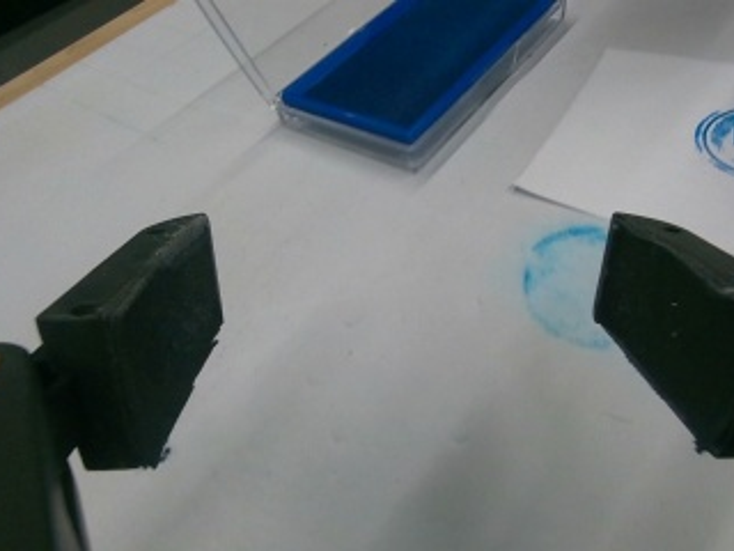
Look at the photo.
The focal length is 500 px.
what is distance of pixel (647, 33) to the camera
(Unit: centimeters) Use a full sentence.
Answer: The depth of pixel (647, 33) is 24.0 centimeters.
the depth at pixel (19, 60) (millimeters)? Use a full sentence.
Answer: Pixel (19, 60) has a depth from the camera of 1442 millimeters.
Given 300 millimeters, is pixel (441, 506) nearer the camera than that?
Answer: yes
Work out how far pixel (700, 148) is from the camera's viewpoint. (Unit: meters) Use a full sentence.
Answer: Measured from the camera, pixel (700, 148) is 0.187 meters away.
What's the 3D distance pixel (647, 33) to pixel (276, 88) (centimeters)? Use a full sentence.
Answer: The 3D distance between pixel (647, 33) and pixel (276, 88) comes to 19.6 centimeters.
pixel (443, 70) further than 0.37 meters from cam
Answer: no
